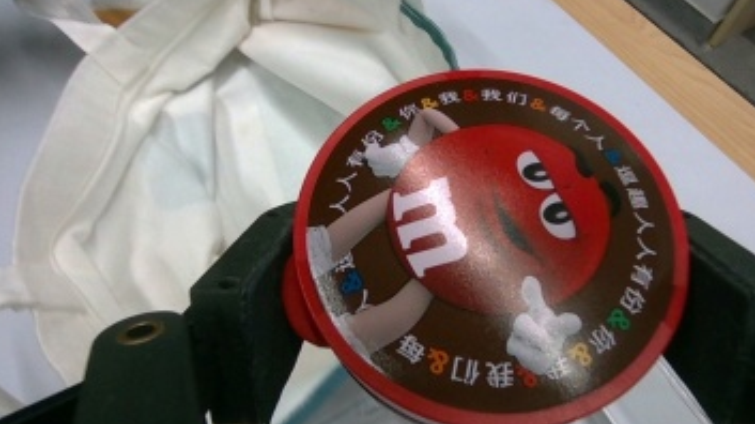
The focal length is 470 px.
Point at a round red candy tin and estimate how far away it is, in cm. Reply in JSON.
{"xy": [492, 253], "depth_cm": 7.7}
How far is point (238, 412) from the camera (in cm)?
7.0
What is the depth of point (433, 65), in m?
0.289
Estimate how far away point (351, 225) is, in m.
0.079
